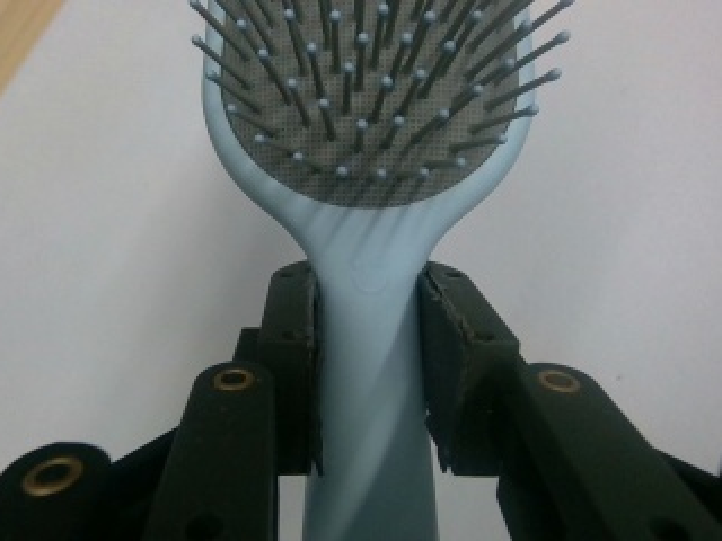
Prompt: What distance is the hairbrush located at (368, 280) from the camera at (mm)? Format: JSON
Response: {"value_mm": 91}

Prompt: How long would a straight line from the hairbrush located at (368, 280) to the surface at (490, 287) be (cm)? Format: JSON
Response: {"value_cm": 14}

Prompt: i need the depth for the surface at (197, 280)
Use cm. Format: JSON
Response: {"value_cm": 24}

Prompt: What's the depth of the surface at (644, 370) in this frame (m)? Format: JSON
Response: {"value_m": 0.21}

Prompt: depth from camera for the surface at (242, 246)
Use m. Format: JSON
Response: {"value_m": 0.24}

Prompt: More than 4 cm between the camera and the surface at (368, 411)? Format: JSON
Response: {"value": true}

